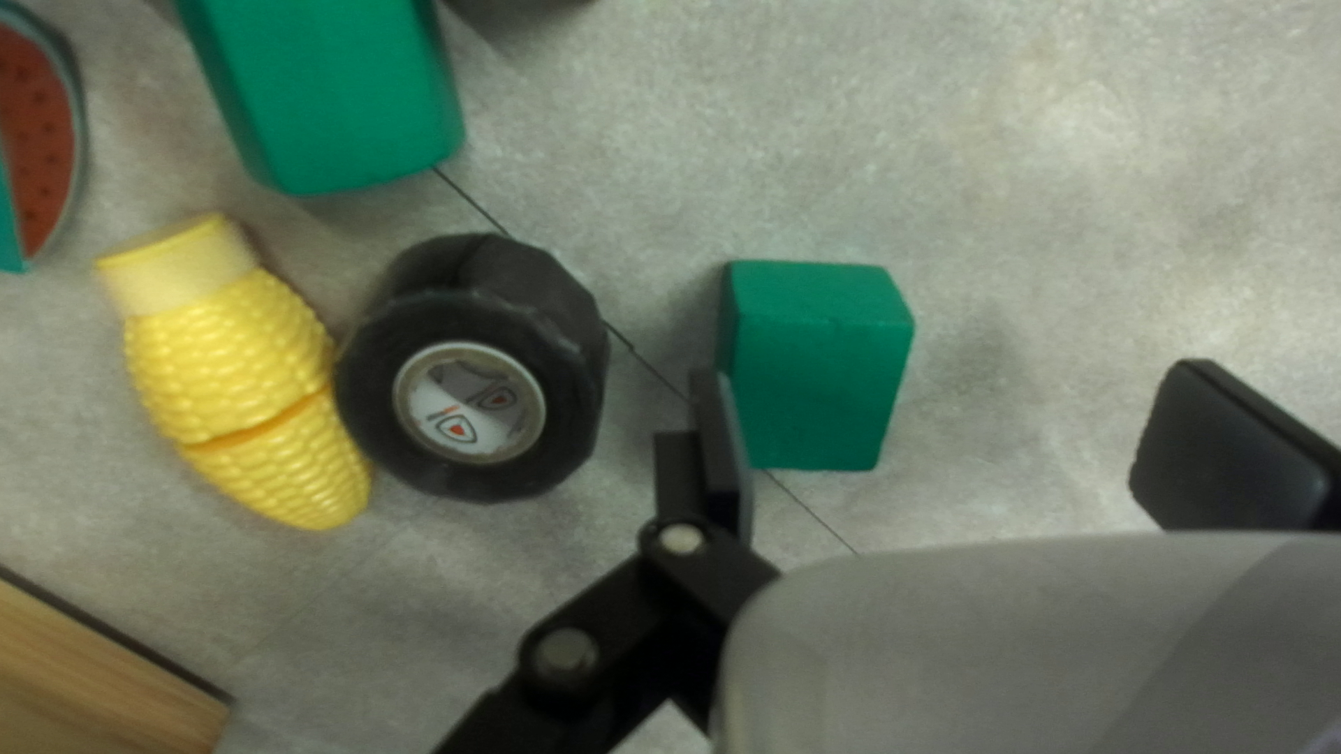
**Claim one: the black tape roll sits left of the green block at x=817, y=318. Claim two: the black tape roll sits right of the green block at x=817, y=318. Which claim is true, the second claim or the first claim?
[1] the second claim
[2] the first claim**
2

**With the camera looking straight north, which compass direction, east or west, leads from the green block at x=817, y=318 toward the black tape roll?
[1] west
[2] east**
1

